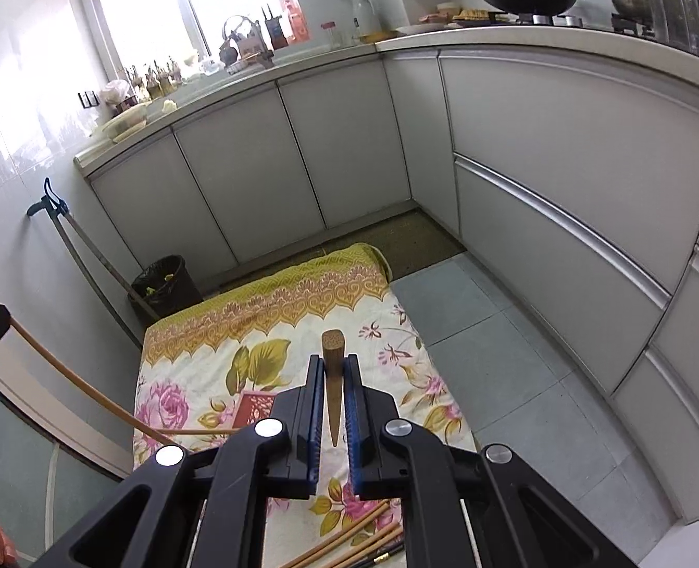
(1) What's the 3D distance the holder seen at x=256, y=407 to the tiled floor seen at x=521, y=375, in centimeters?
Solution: 68.0 cm
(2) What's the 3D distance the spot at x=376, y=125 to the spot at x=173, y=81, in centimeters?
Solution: 109.7 cm
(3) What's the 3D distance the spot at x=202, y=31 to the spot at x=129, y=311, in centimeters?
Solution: 147.6 cm
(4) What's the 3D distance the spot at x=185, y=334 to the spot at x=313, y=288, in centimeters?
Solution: 32.9 cm
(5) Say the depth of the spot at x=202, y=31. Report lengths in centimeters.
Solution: 118.0 cm
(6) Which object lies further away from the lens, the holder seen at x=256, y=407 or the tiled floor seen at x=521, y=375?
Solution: the tiled floor
